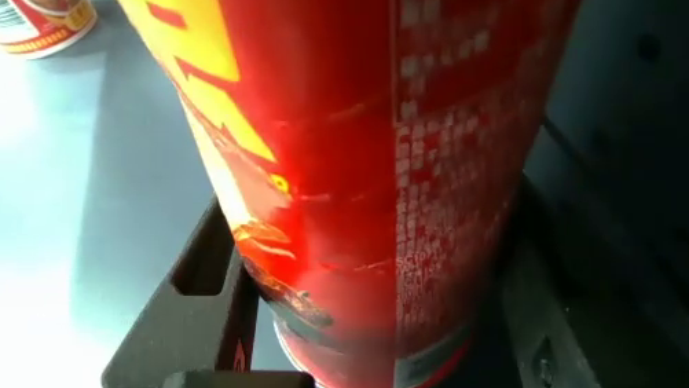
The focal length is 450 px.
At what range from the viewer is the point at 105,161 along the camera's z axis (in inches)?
9.01

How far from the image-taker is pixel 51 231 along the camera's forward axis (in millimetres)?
206

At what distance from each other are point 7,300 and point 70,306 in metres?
0.029

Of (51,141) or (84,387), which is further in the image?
(51,141)

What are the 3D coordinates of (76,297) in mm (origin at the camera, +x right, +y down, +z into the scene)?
(-109, 42, 185)

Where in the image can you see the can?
(374, 134)

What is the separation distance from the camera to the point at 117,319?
0.581ft

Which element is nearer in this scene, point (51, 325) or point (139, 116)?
point (51, 325)

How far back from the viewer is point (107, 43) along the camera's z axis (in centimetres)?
29.4

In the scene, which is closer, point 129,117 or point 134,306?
point 134,306

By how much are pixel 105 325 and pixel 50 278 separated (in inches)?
1.52

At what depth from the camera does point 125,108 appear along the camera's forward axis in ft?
0.829

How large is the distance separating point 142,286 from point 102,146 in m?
0.093

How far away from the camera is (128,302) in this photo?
0.595 feet

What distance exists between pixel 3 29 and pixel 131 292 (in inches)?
8.13

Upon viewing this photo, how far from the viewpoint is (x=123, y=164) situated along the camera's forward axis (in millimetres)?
227

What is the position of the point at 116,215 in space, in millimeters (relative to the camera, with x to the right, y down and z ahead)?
(-105, 10, 208)

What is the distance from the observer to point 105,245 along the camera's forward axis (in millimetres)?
199
